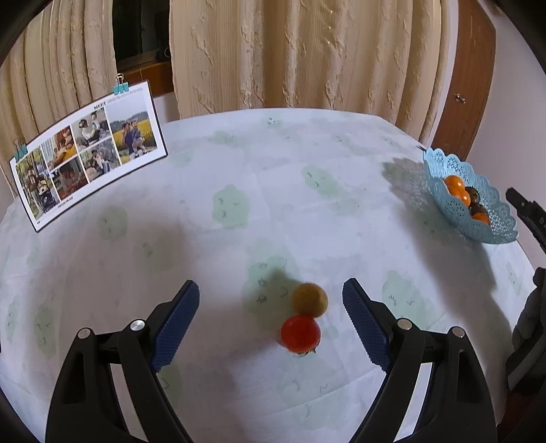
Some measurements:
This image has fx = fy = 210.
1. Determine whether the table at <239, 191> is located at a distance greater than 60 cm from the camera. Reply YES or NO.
NO
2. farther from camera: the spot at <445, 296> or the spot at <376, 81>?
the spot at <376, 81>
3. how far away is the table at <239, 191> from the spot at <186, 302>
approximately 17.5 cm
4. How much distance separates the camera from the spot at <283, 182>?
approximately 26.2 cm
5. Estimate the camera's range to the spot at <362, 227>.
approximately 21.4 cm
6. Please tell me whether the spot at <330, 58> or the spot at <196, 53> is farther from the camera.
the spot at <330, 58>
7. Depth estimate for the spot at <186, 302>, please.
approximately 9.3 cm
